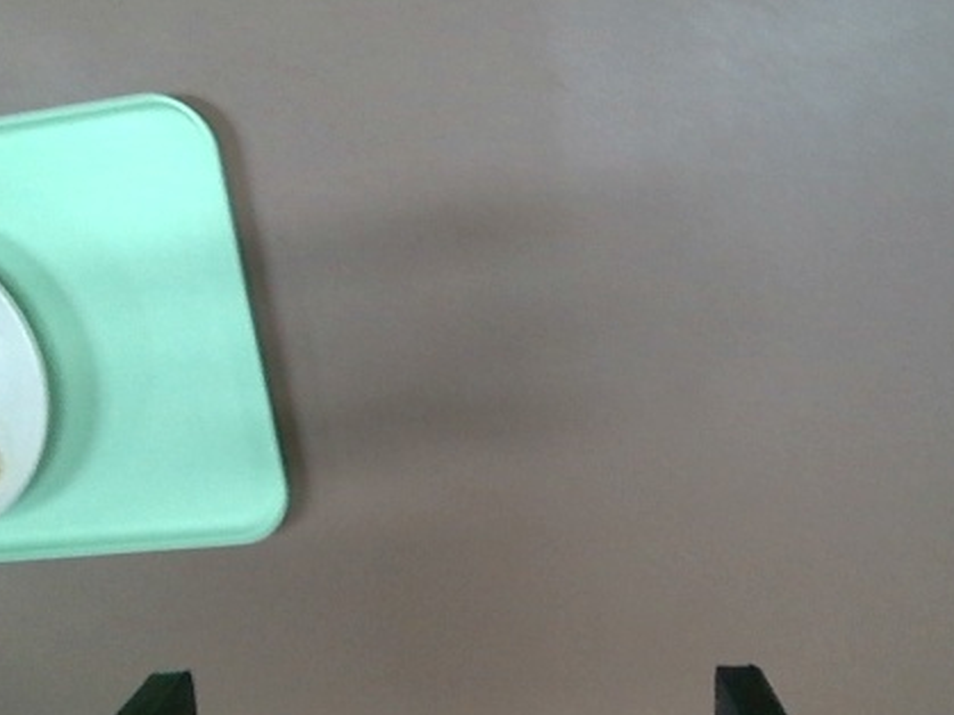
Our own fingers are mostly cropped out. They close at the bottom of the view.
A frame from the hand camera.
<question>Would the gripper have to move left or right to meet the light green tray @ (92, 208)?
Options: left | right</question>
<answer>left</answer>
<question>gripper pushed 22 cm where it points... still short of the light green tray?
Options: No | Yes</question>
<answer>Yes</answer>
